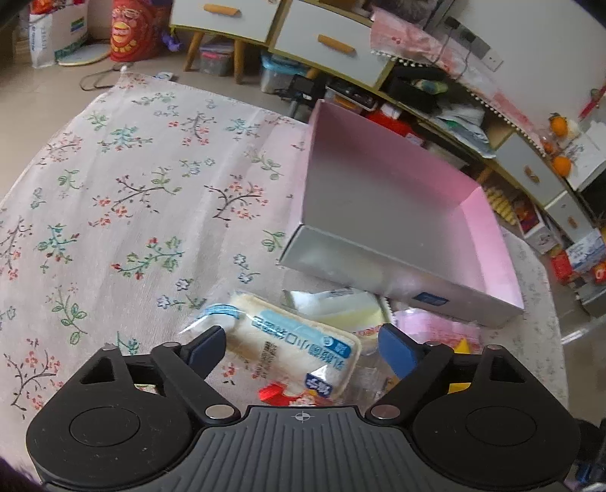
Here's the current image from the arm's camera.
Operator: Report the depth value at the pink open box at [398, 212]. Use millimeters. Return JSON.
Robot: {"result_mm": 288}
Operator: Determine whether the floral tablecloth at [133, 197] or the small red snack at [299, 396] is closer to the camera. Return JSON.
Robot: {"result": "small red snack"}
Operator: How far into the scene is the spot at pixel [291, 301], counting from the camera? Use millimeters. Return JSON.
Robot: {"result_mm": 199}
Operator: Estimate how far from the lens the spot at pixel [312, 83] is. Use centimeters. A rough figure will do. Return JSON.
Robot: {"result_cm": 78}
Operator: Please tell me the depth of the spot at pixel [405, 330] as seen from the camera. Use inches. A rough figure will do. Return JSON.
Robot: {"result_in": 8}
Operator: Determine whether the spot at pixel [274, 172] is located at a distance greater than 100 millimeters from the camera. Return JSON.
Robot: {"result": true}
